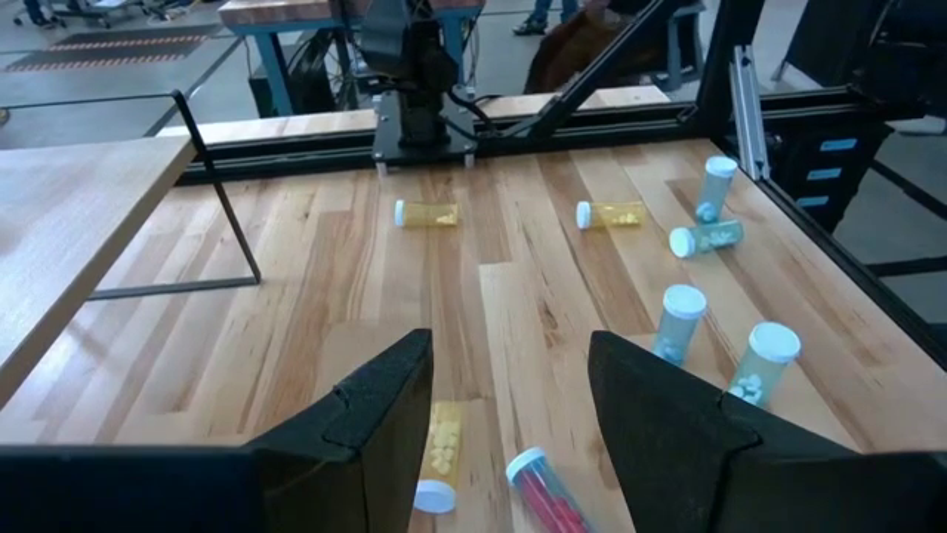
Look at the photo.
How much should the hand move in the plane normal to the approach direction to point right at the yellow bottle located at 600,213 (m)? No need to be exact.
Aligning the claw with the yellow bottle located at 600,213 in the end effector's frame takes 0.11 m right and 0.05 m down.
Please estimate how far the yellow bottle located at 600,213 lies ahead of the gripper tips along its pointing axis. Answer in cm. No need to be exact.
In the gripper's forward direction, the gap from the tips to the yellow bottle located at 600,213 measures 37 cm.
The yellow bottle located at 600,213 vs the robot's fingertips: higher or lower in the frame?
The yellow bottle located at 600,213 is higher in the frame.
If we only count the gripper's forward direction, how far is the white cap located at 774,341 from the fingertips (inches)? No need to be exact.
In the gripper's forward direction, the gap from the tips to the white cap located at 774,341 measures 6 in.
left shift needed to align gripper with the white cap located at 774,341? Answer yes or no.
no
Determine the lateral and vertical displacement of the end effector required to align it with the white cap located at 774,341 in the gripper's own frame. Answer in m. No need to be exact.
The alignment correction needed for the white cap located at 774,341 in the gripper's frame is 0.17 m right and 0.08 m down.
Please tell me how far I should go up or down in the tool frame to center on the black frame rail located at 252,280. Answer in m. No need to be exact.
For the arm to point straight at the black frame rail located at 252,280, its up/down shift in the gripper's frame is 0.10 m down.
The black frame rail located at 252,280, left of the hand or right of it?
To center on the black frame rail located at 252,280, the arm must translate left.
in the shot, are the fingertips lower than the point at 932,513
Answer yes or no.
No.
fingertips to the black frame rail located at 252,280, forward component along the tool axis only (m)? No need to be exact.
For the fingertips to be even with the black frame rail located at 252,280, the arm must advance 0.31 m.
